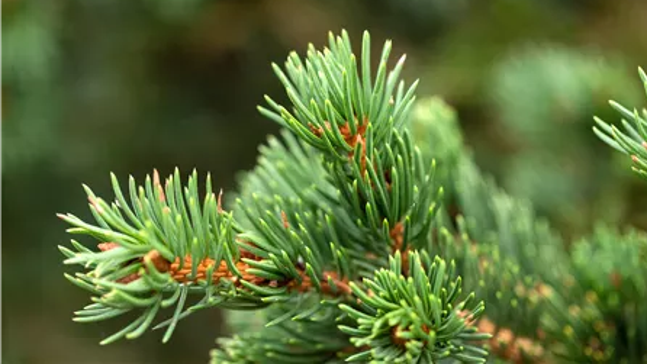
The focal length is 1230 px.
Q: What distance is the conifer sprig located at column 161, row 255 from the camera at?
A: 26.1 centimetres
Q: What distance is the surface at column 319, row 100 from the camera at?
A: 27.5 centimetres
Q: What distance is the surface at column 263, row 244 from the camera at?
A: 27.7 centimetres
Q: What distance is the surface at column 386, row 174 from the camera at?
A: 28.8 centimetres
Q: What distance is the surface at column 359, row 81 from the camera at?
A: 28.1 centimetres
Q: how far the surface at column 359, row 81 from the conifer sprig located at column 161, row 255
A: 6.0 centimetres
